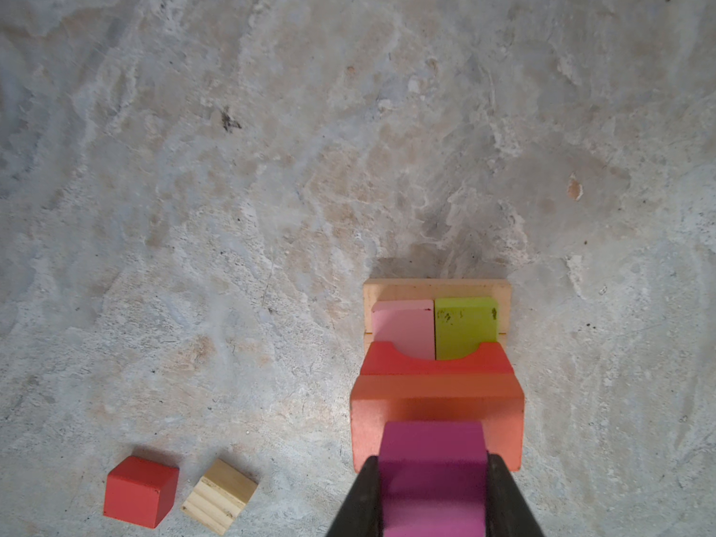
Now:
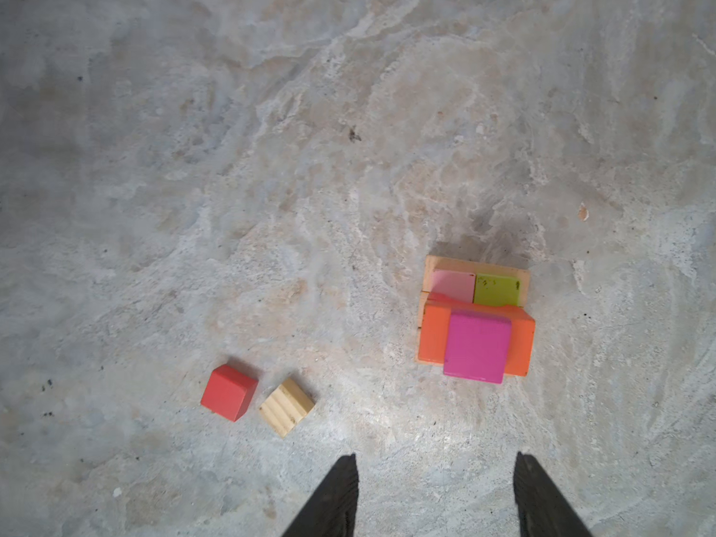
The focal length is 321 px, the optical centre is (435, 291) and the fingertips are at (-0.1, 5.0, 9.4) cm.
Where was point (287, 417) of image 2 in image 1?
[222, 512]
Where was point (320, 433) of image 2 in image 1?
[272, 515]
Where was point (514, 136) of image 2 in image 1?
[466, 90]
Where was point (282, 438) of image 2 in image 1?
[224, 532]
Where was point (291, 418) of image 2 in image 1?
[227, 513]
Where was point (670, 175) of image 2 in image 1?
[693, 117]
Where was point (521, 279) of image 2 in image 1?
[499, 300]
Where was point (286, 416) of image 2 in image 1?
[221, 512]
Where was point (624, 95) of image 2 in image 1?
[622, 1]
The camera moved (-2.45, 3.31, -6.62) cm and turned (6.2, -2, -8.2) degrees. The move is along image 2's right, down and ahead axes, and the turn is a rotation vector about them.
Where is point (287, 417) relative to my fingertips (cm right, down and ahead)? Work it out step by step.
In image 1: (222, 512)
Lens distortion: small
Corrected for the turn = (222, 512) rotated by (-6.2, 2, 8.2) degrees = (189, 526)
Shift in y = 526 − 417 = 109 px
Pixels from centre = 526 − 291 = 235 px
Depth = (focal length × move down − pixels from centre × move ahead) / shift = (321 × 3.31 − 235 × (-6.62)) / 109 = (1062.51 − (-1555.7)) / 109 = 2618.21 / 109 = 24.0 cm
Right of the camera ≈ -11.0 cm
Down from the camera ≈ 8.7 cm
Offset = (right, down, depth) − fingertips = (-11.0, 8.7, 24.0) − (-0.1, 5.0, 9.4) = (-10.9, 3.7, 14.6) cm
Between the fingers? no
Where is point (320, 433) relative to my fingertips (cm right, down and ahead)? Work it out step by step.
In image 1: (272, 515)
Lens distortion: small
Corrected for the turn = (272, 515) rotated by (-6.2, 2, 8.2) degrees = (239, 538)
Shift in y = 538 − 433 = 105 px
Pixels from centre = 538 − 291 = 247 px
Depth = (focal length × move down − pixels from centre × move ahead) / shift = (321 × 3.31 − 247 × (-6.62)) / 105 = (1062.51 − (-1635.14)) / 105 = 2697.65 / 105 = 25.7 cm
Right of the camera ≈ -9.2 cm
Down from the camera ≈ 10.6 cm
Offset = (right, down, depth) − fingertips = (-9.2, 10.6, 25.7) − (-0.1, 5.0, 9.4) = (-9.1, 5.6, 16.3) cm
Between the fingers? no
